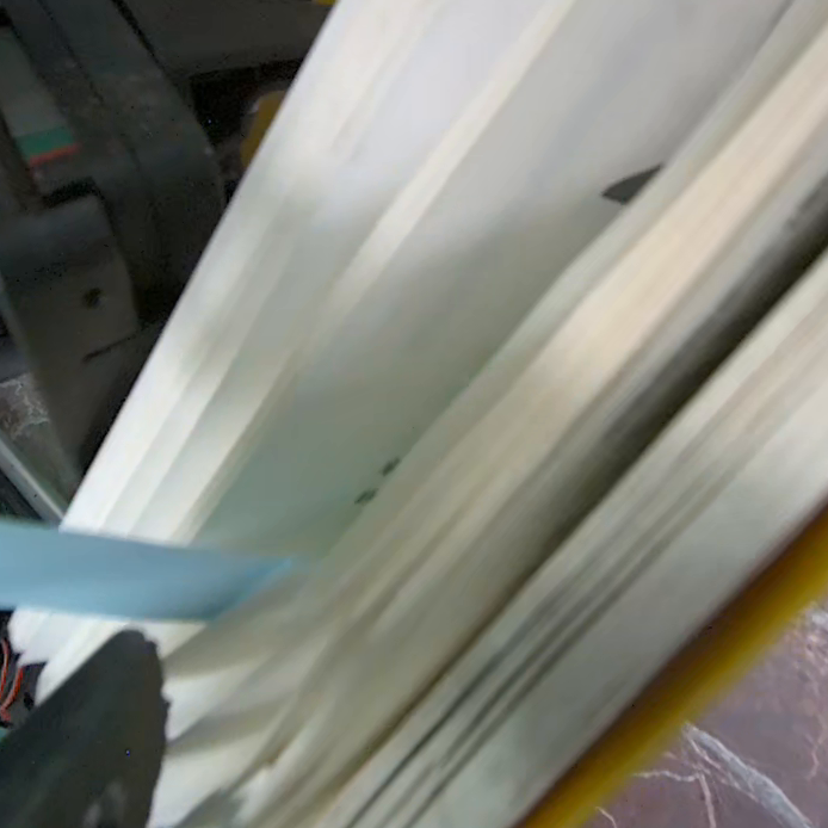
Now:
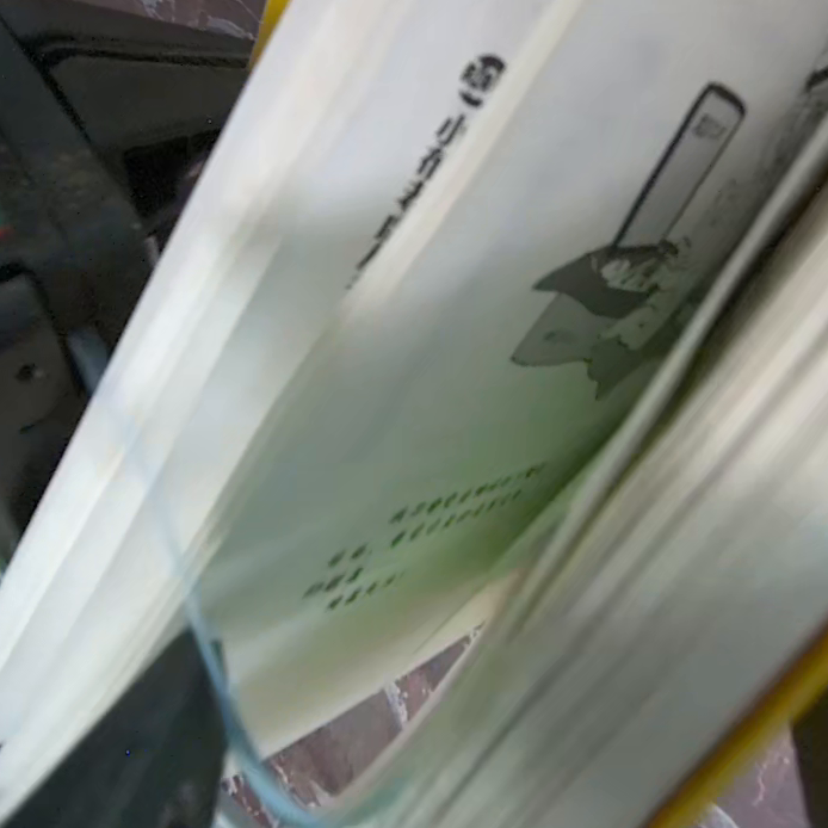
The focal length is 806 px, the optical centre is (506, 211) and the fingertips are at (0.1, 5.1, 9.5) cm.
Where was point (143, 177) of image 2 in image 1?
[222, 105]
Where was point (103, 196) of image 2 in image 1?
[173, 118]
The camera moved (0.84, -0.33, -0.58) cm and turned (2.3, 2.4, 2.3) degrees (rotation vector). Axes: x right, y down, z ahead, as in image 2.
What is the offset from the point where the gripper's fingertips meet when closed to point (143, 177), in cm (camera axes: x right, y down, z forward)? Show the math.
Match in image 1: (222, 105)
Lens distortion: small
With the camera's turn undone = (222, 105) rotated by (-2.3, -2.4, -2.3) degrees = (181, 149)
Disparity in x = 181 - 143 = 38 px
Pixels from centre = 181 - 506 = -325 px
Depth = (focal length * move right - pixels from centre * move ahead) / disparity = (806 * 0.84 - (-325) * (-0.58)) / 38 = (677.04 - 188.5) / 38 = 488.54 / 38 = 12.9 cm
Right of the camera = (x - centre x) * depth / focal length = (143 - 506) * 12.9 / 806 = -5.8 cm
Down from the camera = (y - centre y) * depth / focal length = (177 - 211) * 12.9 / 806 = -0.5 cm
From the fingertips = (right, down, depth) - fingertips = (-5.8, -0.5, 12.9) - (0.1, 5.1, 9.5) = (-5.9, -5.6, 3.4) cm
Would closing now pinch that exact spot? no
